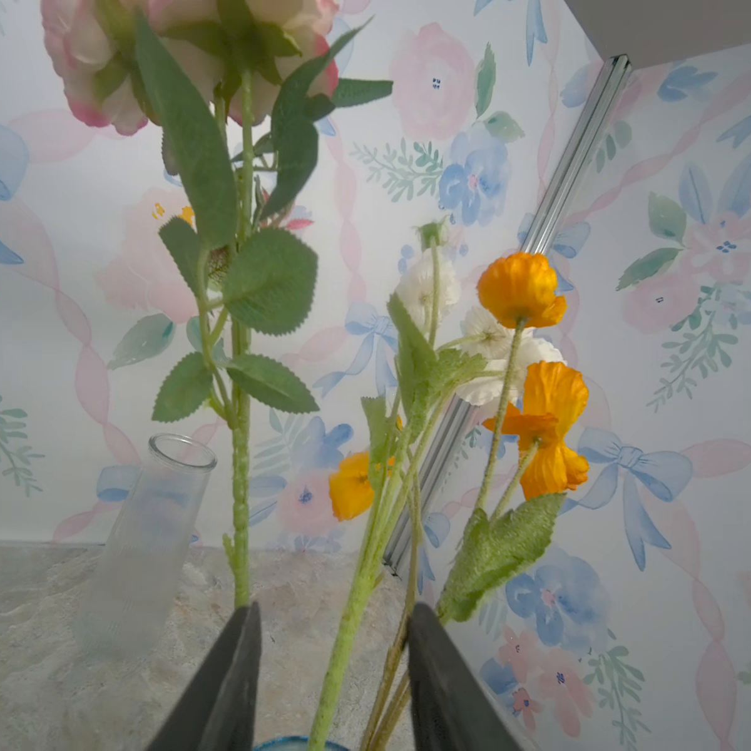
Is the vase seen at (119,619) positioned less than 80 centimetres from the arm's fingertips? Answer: Yes
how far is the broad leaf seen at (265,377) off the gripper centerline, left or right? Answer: 2.1 centimetres left to line up with the broad leaf seen at (265,377).
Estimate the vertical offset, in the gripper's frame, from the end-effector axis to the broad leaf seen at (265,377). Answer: You need 2.8 centimetres up.
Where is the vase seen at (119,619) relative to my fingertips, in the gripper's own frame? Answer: In the end effector's own frame, reaching the vase seen at (119,619) takes a move of 21.4 centimetres left, 30.3 centimetres down and 22.4 centimetres forward.
